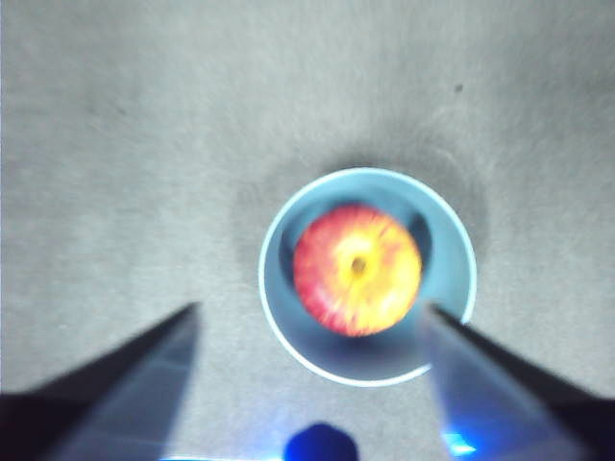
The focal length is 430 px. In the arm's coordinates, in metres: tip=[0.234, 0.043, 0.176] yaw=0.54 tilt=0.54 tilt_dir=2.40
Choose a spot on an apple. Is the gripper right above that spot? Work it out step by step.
Apple: at (357, 263)
Spot straight below the gripper: (344, 305)
Error right in the picture ≈ 0.008 m
Error up in the picture ≈ 0.022 m
Picture right, in the arm's axes = (cos(yaw), sin(yaw)) = (cos(0.54), sin(0.54)) = (0.858, 0.514)
Picture up, in the arm's axes = (-sin(yaw), cos(yaw)) = (-0.514, 0.858)
Move = error right × picture right + error up × picture up = 0.008 × (0.858, 0.514) + 0.022 × (-0.514, 0.858) = (-0.004, 0.023) m
Target = tip + move = (0.234, 0.043) + (-0.004, 0.023) = (0.230, 0.066) m
Length of the move = √((-0.004)² + 0.023²) = 0.023 m
Lined up (within 0.02 m)? 0.023 ≥ 0.02, so no
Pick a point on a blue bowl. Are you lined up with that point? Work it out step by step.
Blue bowl: at (385, 357)
Spot straight below the gripper: (344, 305)
Error right in the picture ≈ 0.021 m
Error up in the picture ≈ -0.030 m
Picture right, in the arm's axes = (cos(yaw), sin(yaw)) = (cos(0.54), sin(0.54)) = (0.858, 0.514)
Picture up, in the arm's axes = (-sin(yaw), cos(yaw)) = (-0.514, 0.858)
Move = error right × picture right + error up × picture up = 0.021 × (0.858, 0.514) + (-0.030) × (-0.514, 0.858) = (0.033, -0.015) m
Target = tip + move = (0.234, 0.043) + (0.033, -0.015) = (0.267, 0.028) m
Length of the move = √(0.033² + (-0.015)²) = 0.036 m
Lined up (within 0.02 m)? 0.036 ≥ 0.02, so no
